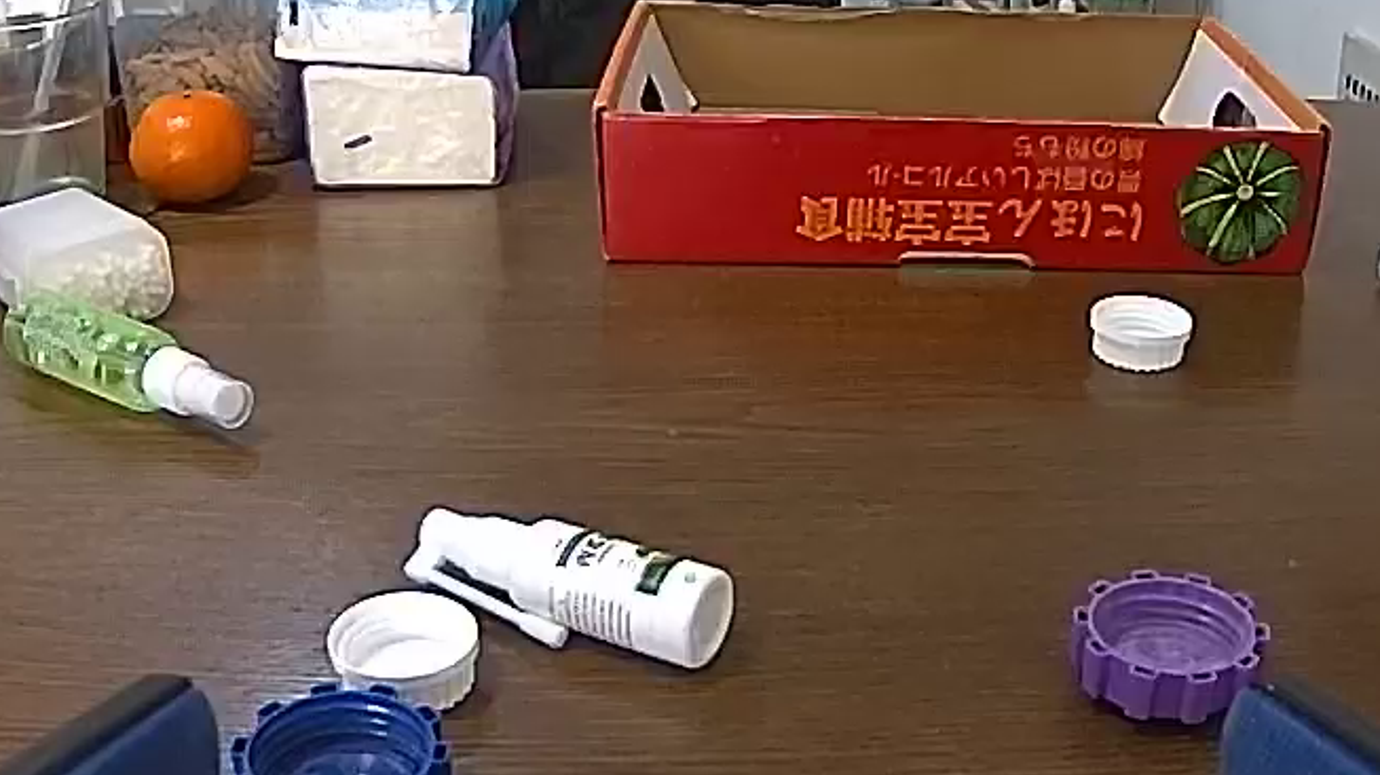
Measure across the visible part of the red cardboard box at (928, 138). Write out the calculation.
Actual span: about 32.4 cm
Opposite edges: (596, 129), (1327, 150)
Apparent span = sqrt((1327 - 596)^2 + (150 - 129)^2) = 731 px
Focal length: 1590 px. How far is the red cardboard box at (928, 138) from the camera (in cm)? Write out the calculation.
Depth = focal length * actual span / apparent span = 1590 * 32.4 / 731 = 70.5 cm
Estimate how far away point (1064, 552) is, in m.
0.487
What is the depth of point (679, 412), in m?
0.576
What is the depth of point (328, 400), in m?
0.580
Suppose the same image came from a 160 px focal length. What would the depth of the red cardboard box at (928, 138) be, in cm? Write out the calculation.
Depth = focal length * actual span / apparent span = 160 * 32.4 / 731 = 7.1 cm
